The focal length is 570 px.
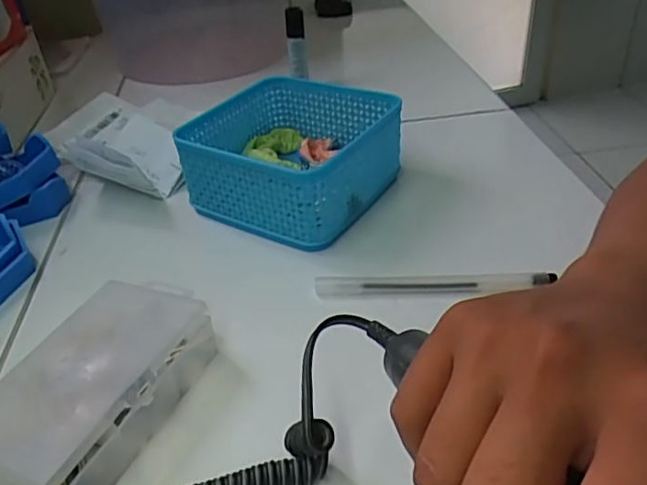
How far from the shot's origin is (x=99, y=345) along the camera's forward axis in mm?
285

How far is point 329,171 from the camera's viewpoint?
35.8cm

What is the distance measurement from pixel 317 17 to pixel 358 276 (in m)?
0.57

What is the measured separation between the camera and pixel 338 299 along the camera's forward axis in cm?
34.7

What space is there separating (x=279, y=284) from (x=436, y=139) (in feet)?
0.72

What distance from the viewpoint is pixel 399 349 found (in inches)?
9.18

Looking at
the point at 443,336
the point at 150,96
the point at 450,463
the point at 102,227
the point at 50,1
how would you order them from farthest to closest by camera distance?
the point at 50,1
the point at 150,96
the point at 102,227
the point at 443,336
the point at 450,463

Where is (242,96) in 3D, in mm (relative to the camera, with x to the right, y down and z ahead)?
(-65, -118, 457)

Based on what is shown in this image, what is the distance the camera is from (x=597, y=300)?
0.641ft

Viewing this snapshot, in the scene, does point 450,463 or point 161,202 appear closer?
point 450,463

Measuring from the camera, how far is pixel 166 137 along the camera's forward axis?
1.527ft

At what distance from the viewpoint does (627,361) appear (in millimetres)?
148

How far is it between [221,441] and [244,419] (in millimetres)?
16

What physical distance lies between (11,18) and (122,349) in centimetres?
43.3

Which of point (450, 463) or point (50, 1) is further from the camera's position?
point (50, 1)

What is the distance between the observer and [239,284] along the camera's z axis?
0.36m

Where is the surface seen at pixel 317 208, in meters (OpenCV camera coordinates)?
(-0.004, -0.022, 0.372)

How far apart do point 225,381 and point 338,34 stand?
66.9 centimetres

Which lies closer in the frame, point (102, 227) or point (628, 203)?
point (628, 203)

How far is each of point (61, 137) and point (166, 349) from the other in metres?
0.28

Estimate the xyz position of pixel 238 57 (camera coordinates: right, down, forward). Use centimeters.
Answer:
(-11.8, -25.6, 78.3)

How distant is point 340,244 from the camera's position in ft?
1.28

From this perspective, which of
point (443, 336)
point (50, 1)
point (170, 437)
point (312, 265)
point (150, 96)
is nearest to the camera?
point (443, 336)
